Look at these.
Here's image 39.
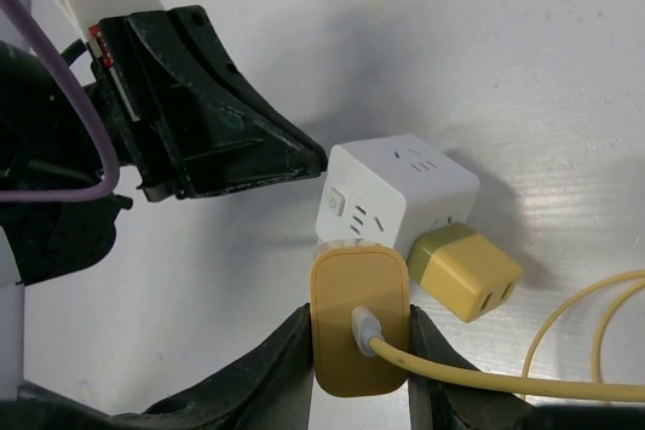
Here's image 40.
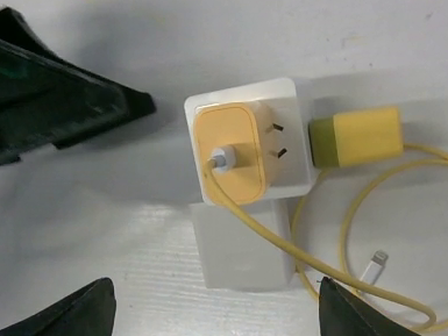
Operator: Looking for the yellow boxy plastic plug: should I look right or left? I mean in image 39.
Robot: right
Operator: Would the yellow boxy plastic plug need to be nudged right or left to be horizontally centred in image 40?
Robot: left
